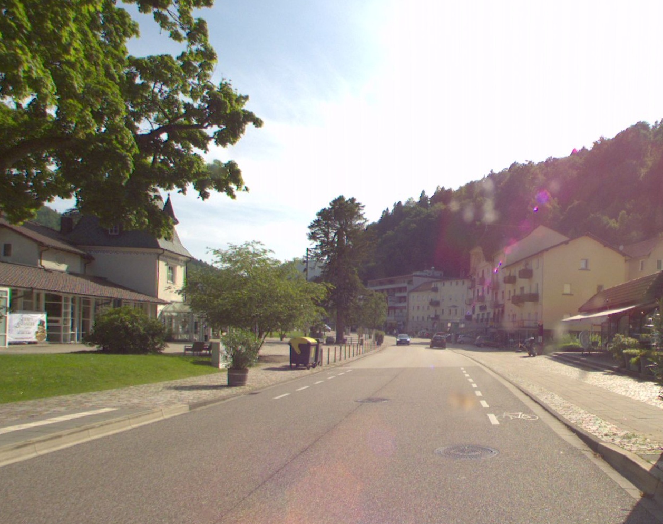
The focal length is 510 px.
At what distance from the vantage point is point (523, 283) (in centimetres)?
6800

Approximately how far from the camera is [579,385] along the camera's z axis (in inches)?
533

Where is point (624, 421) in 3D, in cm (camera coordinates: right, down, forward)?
(493, 262, 756)

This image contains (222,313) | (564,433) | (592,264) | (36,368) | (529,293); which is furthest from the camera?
(529,293)

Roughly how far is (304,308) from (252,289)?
2842 mm

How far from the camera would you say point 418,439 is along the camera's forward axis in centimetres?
710

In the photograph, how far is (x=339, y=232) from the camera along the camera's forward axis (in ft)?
189

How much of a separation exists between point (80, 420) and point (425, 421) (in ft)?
18.6

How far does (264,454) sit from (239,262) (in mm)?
20106

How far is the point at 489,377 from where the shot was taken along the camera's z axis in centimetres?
1698

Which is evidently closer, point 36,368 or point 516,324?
point 36,368

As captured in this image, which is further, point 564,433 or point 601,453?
point 564,433

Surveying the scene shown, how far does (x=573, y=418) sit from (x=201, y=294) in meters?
22.5

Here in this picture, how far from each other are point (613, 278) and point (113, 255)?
5459cm

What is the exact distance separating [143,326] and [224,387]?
9.00 metres

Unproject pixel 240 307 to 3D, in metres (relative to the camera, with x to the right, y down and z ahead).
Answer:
(-4.07, 2.26, 26.18)

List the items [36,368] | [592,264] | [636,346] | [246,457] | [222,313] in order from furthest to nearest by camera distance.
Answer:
1. [592,264]
2. [222,313]
3. [636,346]
4. [36,368]
5. [246,457]

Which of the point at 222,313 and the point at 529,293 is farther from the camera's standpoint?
the point at 529,293

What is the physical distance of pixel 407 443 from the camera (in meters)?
6.98

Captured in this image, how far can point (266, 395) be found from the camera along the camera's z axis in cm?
1406

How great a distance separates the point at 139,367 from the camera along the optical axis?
18.4m

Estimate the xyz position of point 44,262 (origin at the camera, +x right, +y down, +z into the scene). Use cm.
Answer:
(-1998, 47, 4352)

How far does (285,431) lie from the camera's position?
8.46 metres
